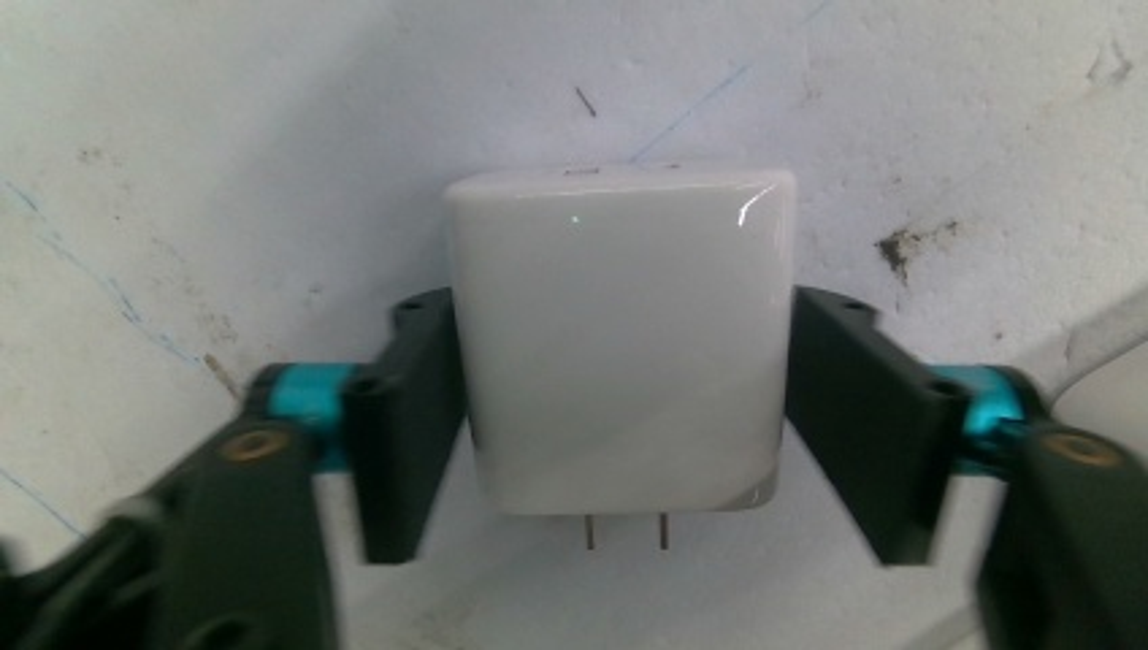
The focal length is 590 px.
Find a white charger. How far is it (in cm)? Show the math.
Location: (624, 264)
Edge pixels: (461, 339), (786, 339)
Size in the image = 786 - 461 = 325 px
Real size ≈ 4.1 cm
Depth = focal length × real size / size in the image = 590 × 4.1 / 325 = 7.4 cm
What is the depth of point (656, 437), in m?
0.08
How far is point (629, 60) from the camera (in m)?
0.09
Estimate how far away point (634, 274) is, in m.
0.07
